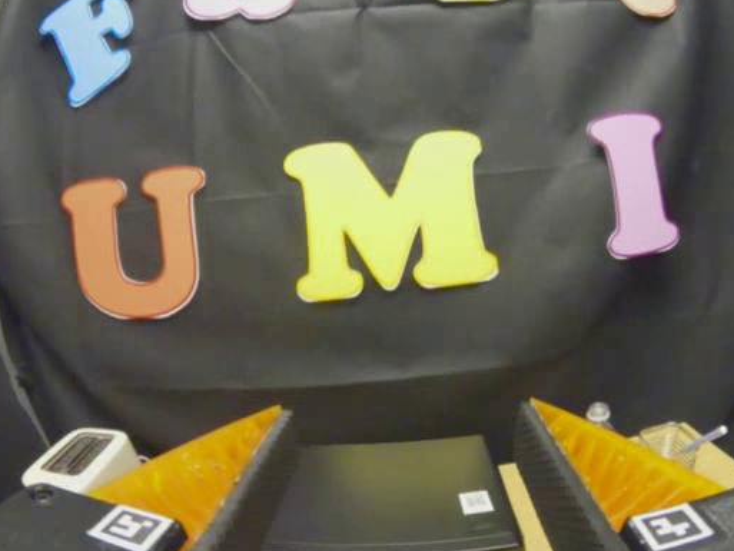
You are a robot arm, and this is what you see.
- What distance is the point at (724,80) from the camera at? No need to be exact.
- The camera is 67 cm from the point at (724,80).
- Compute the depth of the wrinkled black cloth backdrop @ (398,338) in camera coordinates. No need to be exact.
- The wrinkled black cloth backdrop @ (398,338) sits about 76 cm away.
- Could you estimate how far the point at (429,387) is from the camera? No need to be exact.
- I'd estimate 75 cm.
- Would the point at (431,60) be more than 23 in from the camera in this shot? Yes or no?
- yes
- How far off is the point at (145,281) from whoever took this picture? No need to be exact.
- It's 76 cm away.
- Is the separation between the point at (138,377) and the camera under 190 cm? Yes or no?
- yes
